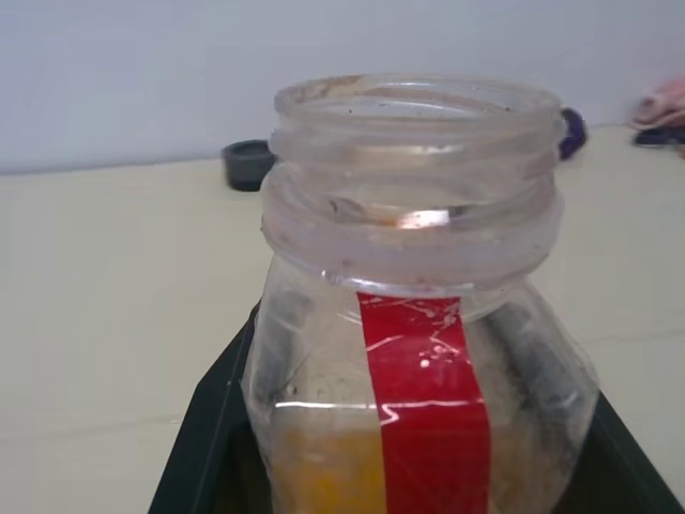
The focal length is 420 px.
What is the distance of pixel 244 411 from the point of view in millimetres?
65

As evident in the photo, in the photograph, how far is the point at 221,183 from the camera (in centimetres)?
46.0

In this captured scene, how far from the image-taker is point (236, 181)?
413 millimetres

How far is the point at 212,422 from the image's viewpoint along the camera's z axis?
0.062 m

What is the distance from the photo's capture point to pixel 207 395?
68 millimetres

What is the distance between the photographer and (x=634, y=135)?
0.582 m

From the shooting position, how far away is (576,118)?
429mm
